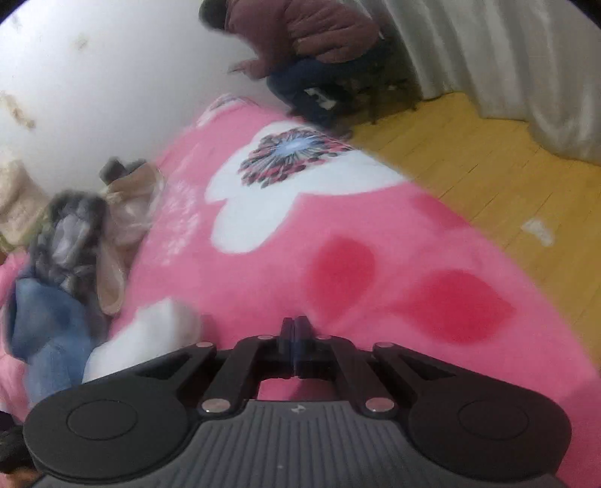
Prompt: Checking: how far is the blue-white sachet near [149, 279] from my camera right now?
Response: No blue-white sachet in view, so I can't say.

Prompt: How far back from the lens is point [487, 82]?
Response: Around 668 mm.

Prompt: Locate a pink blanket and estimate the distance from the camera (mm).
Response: [285, 263], 179 mm

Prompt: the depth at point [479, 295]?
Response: Close to 108 mm.

